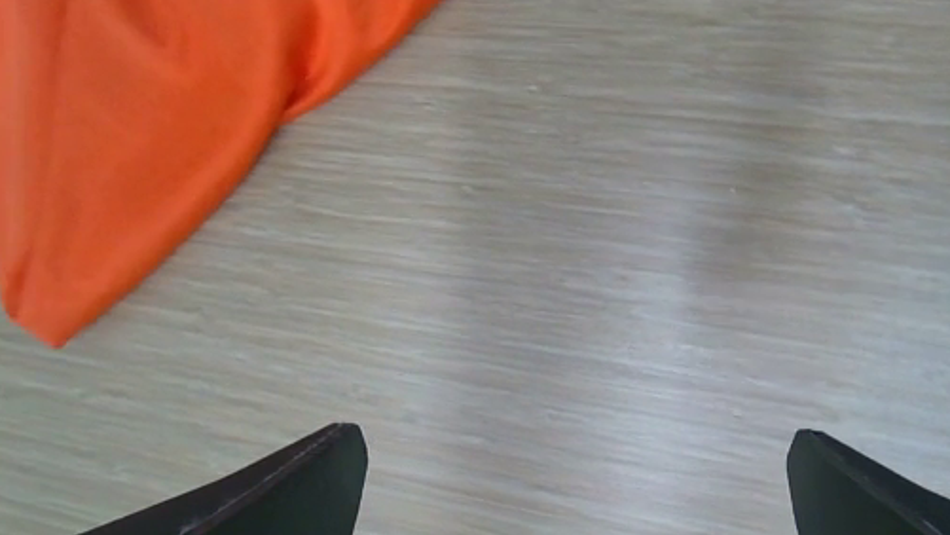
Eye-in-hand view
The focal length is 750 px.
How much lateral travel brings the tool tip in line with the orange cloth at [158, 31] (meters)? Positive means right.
-0.213
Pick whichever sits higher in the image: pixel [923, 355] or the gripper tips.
pixel [923, 355]
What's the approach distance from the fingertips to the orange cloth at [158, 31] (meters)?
0.278
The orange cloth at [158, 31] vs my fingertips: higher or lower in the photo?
higher
